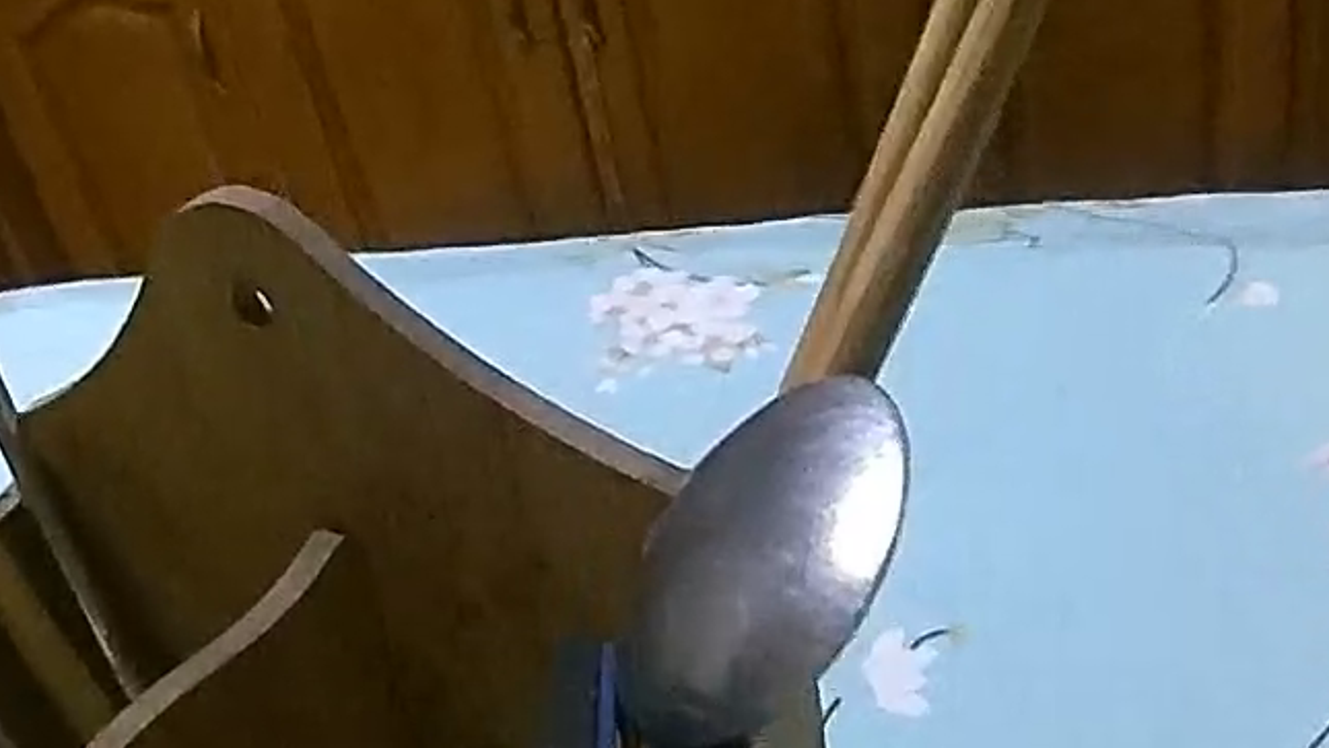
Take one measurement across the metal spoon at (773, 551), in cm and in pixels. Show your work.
Actual span: about 3.6 cm
Endpoints: (648, 736), (883, 390)
Span in the image = sqrt((883 - 648)^2 + (736 - 390)^2) = 418 px
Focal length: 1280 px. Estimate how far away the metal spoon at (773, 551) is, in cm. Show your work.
Depth = focal length * actual span / span in the image = 1280 * 3.6 / 418 = 11.0 cm
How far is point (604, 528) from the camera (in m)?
0.16
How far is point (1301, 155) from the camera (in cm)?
107.6
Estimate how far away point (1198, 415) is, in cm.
34.1
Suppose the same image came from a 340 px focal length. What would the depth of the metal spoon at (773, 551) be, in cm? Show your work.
Depth = focal length * actual span / span in the image = 340 * 3.6 / 418 = 2.9 cm
